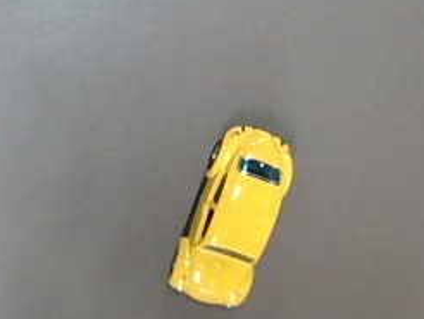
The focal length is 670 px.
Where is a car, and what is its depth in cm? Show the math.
Pixel: (235, 214)
Opposite edges: (202, 302), (265, 131)
Size in pixels = sqrt((265 - 202)^2 + (302 - 131)^2) = 182 px
True size ≈ 10.7 cm
Distance = focal length * true size / size in pixels = 670 * 10.7 / 182 = 39.4 cm
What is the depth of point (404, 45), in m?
0.40
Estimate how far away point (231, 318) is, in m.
0.42
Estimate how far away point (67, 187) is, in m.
0.39
